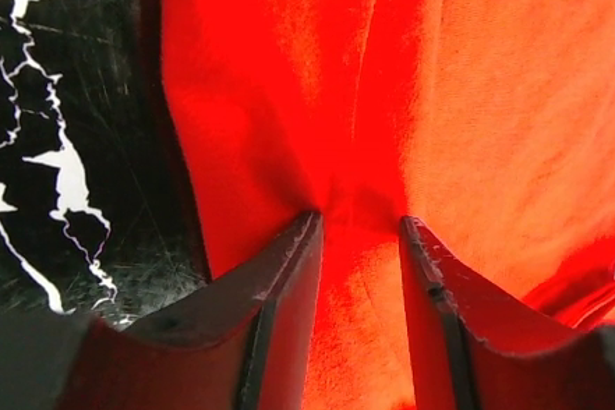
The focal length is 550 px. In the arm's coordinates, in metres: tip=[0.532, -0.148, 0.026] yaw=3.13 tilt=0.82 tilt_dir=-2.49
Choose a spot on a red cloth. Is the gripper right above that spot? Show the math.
Red cloth: at (420, 24)
Spot straight below the gripper: (350, 222)
Gap right in the image ≈ 0.023 m
Gap up in the image ≈ 0.051 m
Image right, in the arm's axes = (cos(yaw), sin(yaw)) = (cos(3.13), sin(3.13)) = (-1.000, 0.012)
Image up, in the arm's axes = (-sin(yaw), cos(yaw)) = (-0.012, -1.000)
Move = gap right × image right + gap up × image up = 0.023 × (-1.000, 0.012) + 0.051 × (-0.012, -1.000) = (-0.024, -0.051) m
New position = tip + move = (0.532, -0.148) + (-0.024, -0.051) = (0.508, -0.199) m
Length of the move = √((-0.024)² + (-0.051)²) = 0.056 m
Lined up (within 0.02 m)? 0.056 ≥ 0.02, so no
